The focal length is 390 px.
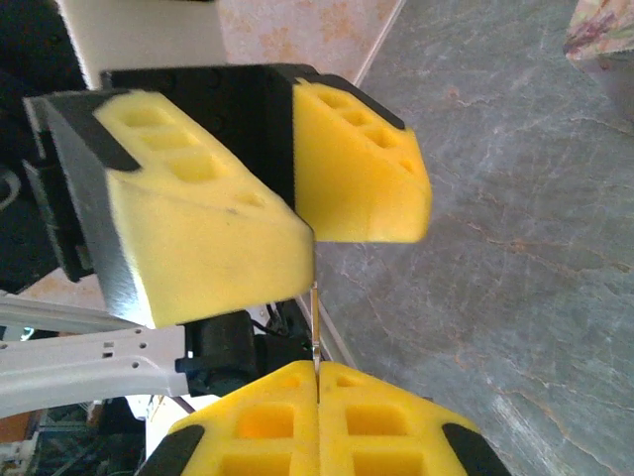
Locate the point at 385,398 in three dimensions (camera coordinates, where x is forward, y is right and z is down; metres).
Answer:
(0.071, 0.012, 0.030)

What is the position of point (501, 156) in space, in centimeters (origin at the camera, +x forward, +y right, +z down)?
(32.1, 15.0, -6.5)

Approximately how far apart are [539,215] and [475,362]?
11.9 centimetres

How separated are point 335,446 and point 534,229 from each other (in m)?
0.276

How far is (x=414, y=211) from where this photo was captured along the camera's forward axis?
4.10 inches

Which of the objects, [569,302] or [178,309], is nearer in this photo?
[178,309]

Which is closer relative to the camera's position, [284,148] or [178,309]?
[178,309]

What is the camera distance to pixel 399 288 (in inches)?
14.73

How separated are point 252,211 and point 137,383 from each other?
346 millimetres

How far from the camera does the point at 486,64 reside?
359 mm

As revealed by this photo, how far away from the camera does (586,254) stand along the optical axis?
250 millimetres

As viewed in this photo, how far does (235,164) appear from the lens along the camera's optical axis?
83mm

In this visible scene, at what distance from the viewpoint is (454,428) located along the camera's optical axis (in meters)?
0.062

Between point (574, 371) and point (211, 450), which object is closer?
point (211, 450)

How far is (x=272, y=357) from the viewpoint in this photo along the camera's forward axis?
415 millimetres

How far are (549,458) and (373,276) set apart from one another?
213 mm

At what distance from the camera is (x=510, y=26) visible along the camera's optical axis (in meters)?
0.348

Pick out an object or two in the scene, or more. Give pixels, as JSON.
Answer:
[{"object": "key", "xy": [316, 332]}]
